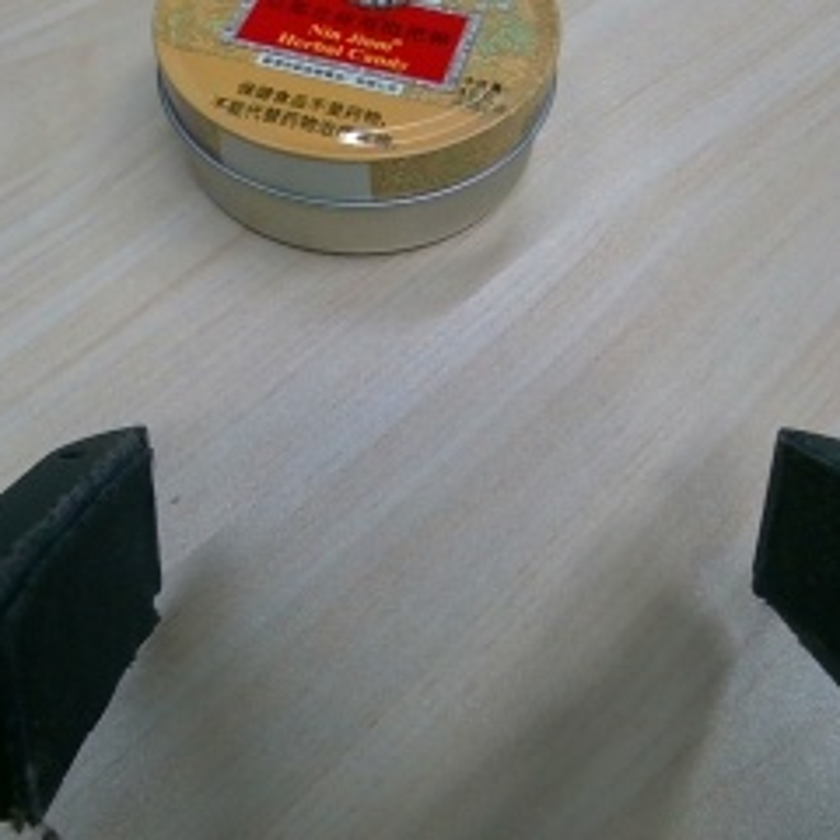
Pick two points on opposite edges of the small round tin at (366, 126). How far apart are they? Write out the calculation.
Physical span ≈ 6.0 cm
Opposite edges: (176, 126), (537, 126)
Apparent span = 537 - 176 = 361 px
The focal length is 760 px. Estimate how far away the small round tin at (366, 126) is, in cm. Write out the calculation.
Distance = focal length · physical span / apparent span = 760 · 6.0 / 361 = 12.6 cm
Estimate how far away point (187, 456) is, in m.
0.12
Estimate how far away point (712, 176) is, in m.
0.15
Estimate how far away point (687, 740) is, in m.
0.10
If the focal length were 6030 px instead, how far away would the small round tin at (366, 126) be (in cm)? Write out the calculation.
Distance = focal length · physical span / apparent span = 6030 · 6.0 / 361 = 100.2 cm
